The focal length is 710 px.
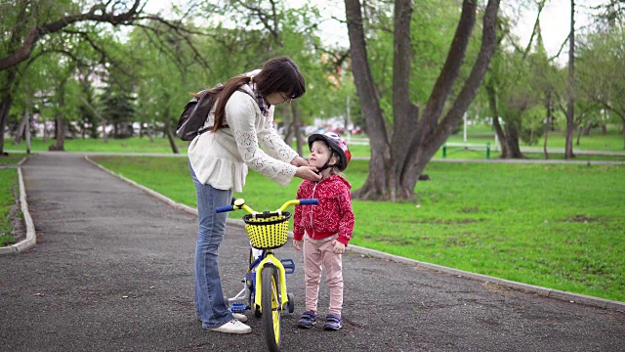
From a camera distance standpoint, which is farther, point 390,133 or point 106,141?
point 106,141

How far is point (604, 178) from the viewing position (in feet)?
82.5

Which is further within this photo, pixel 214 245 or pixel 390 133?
pixel 390 133

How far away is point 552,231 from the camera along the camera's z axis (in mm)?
12281

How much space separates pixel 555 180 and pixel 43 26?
1754cm

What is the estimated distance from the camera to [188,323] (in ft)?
18.2

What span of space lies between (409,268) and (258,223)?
14.5ft

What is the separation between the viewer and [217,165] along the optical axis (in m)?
5.09

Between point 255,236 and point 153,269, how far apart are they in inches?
137

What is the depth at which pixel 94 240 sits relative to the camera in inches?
393

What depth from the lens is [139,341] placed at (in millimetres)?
5070

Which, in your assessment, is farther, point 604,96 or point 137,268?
point 604,96

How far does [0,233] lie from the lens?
32.6ft

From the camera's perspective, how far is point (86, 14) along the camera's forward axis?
72.2 ft

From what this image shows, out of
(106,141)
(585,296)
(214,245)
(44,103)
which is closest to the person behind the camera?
(214,245)

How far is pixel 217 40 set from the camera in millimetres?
26297

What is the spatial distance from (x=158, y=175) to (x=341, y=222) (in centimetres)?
2317

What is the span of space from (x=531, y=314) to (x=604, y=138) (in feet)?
199

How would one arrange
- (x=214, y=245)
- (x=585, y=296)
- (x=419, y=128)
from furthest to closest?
1. (x=419, y=128)
2. (x=585, y=296)
3. (x=214, y=245)

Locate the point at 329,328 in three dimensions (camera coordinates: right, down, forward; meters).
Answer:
(0.13, 1.16, 5.43)

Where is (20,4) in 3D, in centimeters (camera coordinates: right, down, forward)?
(-768, -451, 1878)

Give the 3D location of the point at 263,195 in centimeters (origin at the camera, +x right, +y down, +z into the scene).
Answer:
(-139, 53, 2003)

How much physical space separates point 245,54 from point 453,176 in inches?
374
